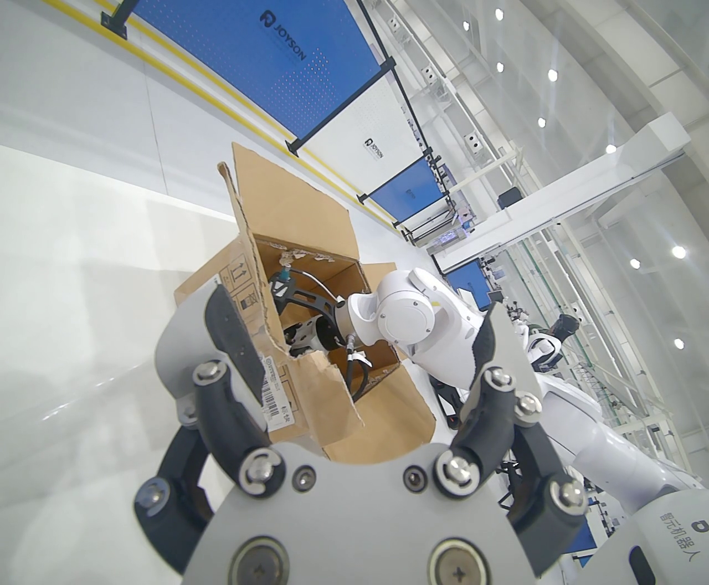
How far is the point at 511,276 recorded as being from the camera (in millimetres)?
7458

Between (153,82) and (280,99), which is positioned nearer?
(153,82)

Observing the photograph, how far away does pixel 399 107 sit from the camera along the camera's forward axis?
249.2cm

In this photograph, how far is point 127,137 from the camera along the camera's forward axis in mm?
1125

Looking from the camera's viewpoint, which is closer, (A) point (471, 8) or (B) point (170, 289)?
(B) point (170, 289)

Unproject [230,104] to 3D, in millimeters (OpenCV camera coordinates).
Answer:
(-975, -1415, 1907)

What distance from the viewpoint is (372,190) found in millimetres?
3701

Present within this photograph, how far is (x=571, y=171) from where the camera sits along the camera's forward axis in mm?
6052

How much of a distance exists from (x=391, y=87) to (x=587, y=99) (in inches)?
253.38

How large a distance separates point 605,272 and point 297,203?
905.4 centimetres

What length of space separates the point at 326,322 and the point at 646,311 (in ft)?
30.47

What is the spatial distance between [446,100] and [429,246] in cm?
370.2

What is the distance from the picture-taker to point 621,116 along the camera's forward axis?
5213 millimetres

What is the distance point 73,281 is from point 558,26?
9.28 metres

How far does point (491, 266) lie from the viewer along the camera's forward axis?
7588 mm

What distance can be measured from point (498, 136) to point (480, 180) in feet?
3.87

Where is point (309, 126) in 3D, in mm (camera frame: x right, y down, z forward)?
(-469, -1544, 2405)

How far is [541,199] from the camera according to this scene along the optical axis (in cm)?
574.9

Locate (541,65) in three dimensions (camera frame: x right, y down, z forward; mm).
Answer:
(4306, -5433, 5784)

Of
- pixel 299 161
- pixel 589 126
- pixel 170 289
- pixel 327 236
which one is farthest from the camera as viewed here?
pixel 589 126

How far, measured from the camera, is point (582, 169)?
17.634 ft

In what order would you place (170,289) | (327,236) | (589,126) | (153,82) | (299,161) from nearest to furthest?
1. (170,289)
2. (327,236)
3. (153,82)
4. (299,161)
5. (589,126)

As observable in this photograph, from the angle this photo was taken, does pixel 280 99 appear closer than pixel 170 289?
No
